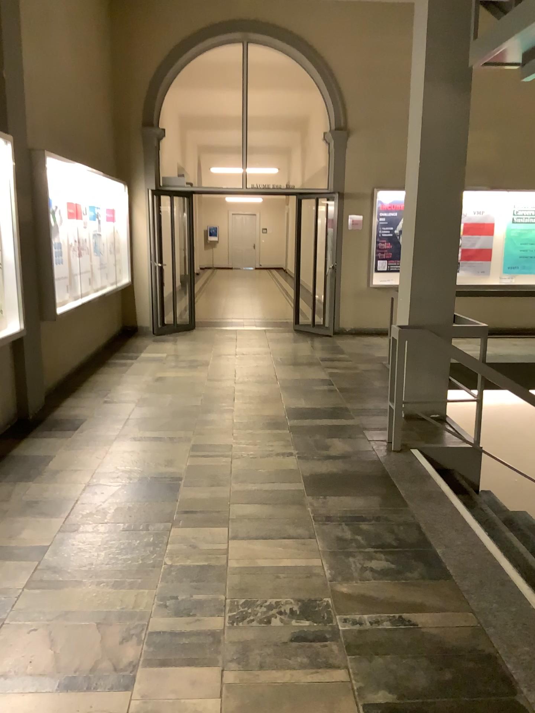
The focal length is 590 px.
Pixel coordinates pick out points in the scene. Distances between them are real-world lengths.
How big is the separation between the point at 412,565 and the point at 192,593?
3.42 feet

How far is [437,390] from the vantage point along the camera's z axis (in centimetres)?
446

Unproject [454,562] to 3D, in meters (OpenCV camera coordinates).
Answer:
(0.90, 1.02, 2.84)

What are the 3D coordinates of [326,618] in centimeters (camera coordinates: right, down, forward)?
(24, 110, 242)

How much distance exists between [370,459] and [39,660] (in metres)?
2.51

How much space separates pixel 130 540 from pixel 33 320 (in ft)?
7.63

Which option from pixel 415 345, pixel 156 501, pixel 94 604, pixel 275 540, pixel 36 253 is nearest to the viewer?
pixel 94 604

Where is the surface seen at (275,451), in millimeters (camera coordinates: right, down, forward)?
(68, 736, 4258)

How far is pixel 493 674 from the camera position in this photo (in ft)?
6.97

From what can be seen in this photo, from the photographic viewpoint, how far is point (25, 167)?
4.51 metres

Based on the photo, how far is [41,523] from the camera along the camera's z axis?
3.14 meters

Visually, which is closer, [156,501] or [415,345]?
[156,501]

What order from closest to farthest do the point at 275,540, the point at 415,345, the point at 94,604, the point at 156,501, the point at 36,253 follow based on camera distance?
the point at 94,604, the point at 275,540, the point at 156,501, the point at 415,345, the point at 36,253

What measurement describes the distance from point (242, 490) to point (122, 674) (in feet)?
5.20

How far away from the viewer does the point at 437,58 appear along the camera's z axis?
3.97 meters

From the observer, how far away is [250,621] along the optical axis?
2.39 meters

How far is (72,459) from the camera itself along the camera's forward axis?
4020 mm

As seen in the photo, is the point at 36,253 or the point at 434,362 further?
the point at 36,253

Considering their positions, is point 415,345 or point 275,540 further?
point 415,345

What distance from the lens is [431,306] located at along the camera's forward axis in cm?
439

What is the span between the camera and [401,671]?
2141 millimetres

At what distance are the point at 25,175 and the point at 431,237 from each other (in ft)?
10.3

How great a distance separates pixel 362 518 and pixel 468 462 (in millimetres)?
1436
